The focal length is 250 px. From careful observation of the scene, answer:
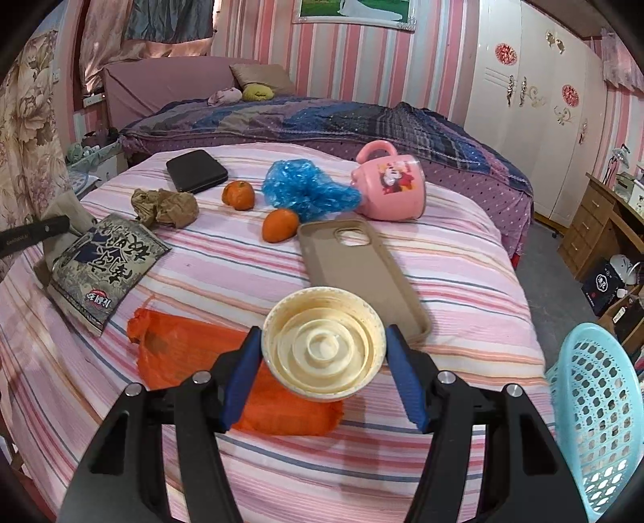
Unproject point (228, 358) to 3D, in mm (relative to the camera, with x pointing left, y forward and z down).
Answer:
(37, 86, 36)

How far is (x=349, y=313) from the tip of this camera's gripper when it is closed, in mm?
17

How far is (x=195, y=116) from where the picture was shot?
0.989 meters

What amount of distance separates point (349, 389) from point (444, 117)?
2775mm

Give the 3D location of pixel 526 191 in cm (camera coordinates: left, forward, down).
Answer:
(-72.0, 62.9, -25.8)

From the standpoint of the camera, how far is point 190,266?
0.655ft

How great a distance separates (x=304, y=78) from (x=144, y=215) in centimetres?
287.2

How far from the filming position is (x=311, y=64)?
2105mm

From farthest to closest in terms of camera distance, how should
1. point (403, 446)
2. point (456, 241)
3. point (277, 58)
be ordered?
point (277, 58), point (456, 241), point (403, 446)

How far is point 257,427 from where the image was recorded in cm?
10.8

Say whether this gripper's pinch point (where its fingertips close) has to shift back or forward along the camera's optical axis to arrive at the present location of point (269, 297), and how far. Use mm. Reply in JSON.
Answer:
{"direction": "forward", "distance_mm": 53}

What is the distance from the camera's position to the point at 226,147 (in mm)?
423

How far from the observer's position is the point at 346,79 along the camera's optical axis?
213.0 cm

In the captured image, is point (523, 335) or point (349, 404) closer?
point (349, 404)

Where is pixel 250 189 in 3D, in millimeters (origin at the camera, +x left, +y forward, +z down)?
(85, 275, -88)

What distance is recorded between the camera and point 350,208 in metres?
0.252

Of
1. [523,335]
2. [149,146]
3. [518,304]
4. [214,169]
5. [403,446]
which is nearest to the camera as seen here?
[403,446]

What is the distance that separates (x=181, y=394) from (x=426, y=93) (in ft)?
9.436

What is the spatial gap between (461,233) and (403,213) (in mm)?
82

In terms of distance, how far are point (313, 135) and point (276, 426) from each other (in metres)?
0.846

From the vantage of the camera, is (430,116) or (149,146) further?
(430,116)

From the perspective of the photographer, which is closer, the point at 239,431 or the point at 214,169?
the point at 239,431

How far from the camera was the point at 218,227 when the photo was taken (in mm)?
249

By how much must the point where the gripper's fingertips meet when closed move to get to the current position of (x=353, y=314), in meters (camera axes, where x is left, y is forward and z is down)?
(-0.015, 0.001, -0.010)

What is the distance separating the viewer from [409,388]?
79mm

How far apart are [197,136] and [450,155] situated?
1.000m

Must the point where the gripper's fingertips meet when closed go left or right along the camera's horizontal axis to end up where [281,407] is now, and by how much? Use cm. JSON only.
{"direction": "left", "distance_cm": 2.4}
